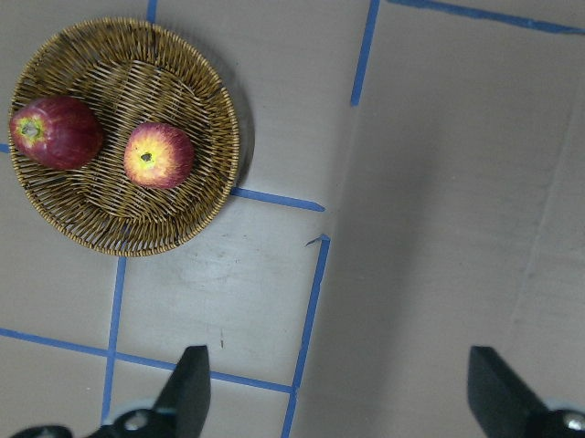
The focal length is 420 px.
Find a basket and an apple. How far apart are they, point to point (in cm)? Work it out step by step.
Basket: pixel (222, 196), depth ≈ 45.6 cm
Apple: pixel (159, 155), depth ≈ 42.0 cm
Offset across the image ≈ 6.8 cm
Depth offset = 45.6 - 42.0 = 3.6 cm
Total distance = √(offset across the image² + depth offset²) = √(6.8² + 3.6²) = 7.7 cm
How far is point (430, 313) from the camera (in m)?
0.511
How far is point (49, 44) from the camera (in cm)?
43.4
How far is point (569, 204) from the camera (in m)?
0.483
